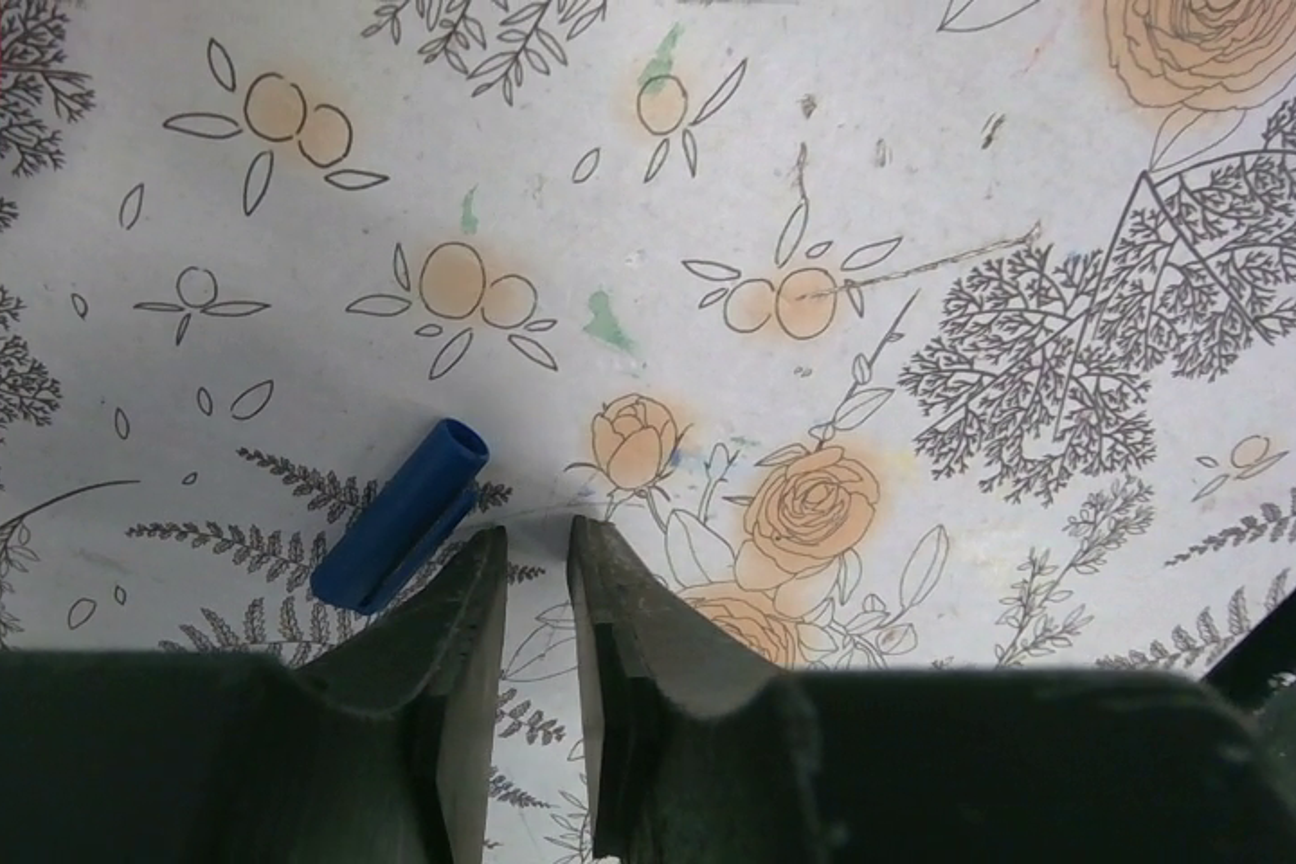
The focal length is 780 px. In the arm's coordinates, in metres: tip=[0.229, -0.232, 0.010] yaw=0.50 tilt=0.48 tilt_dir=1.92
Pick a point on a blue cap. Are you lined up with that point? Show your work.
Blue cap: at (427, 495)
Going straight down, the gripper lands at: (544, 533)
Error right in the image ≈ -0.021 m
Error up in the image ≈ 0.013 m
Image right, in the arm's axes = (cos(yaw), sin(yaw)) = (cos(0.50), sin(0.50)) = (0.878, 0.479)
Image up, in the arm's axes = (-sin(yaw), cos(yaw)) = (-0.479, 0.878)
Move = error right × image right + error up × image up = -0.021 × (0.878, 0.479) + 0.013 × (-0.479, 0.878) = (-0.025, 0.001) m
Target = tip + move = (0.229, -0.232) + (-0.025, 0.001) = (0.204, -0.231) m
Distance to move = √((-0.025)² + 0.001²) = 0.025 m
Lined up (within 0.02 m)? 0.025 ≥ 0.02, so no
